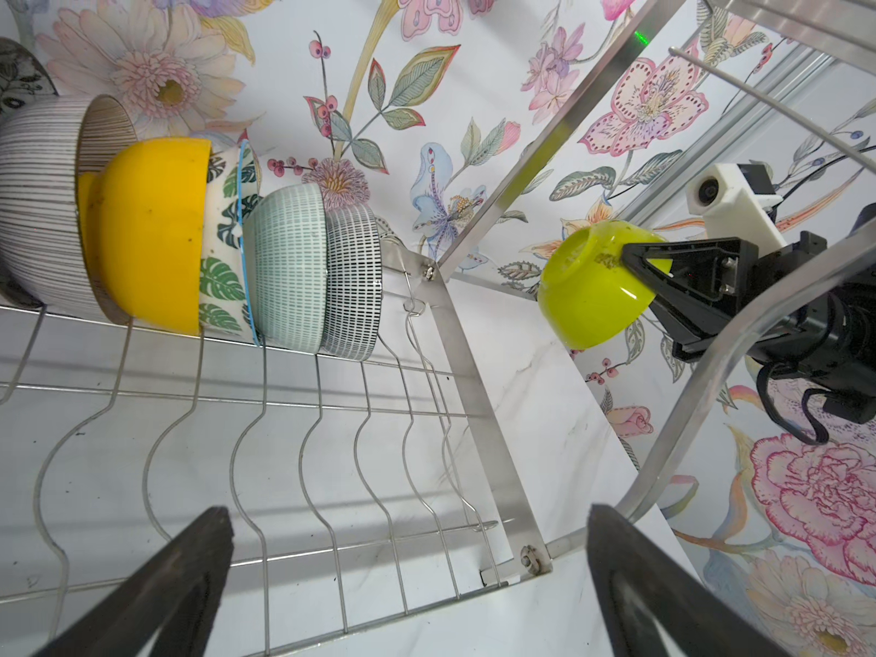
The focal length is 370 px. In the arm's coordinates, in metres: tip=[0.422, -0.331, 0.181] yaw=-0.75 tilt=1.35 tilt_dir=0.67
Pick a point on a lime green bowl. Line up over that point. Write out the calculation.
Lime green bowl: pixel (590, 284)
Where the gripper would land: (237, 640)
Offset right in the image ~ 0.146 m
Offset up in the image ~ 0.180 m
Image right, in the arm's axes = (cos(yaw), sin(yaw)) = (cos(-0.75), sin(-0.75)) = (0.732, -0.682)
Image up, in the arm's axes = (-sin(yaw), cos(yaw)) = (0.682, 0.732)
Move = offset right * image right + offset up * image up = 0.146 * (0.732, -0.682) + 0.180 * (0.682, 0.732) = (0.230, 0.032) m
Target = tip + move = (0.422, -0.331) + (0.230, 0.032) = (0.652, -0.299) m
Distance to move = sqrt(0.230**2 + 0.032**2) = 0.232 m
Lined up to begin with (within 0.02 m)? 0.232 >= 0.02, so no
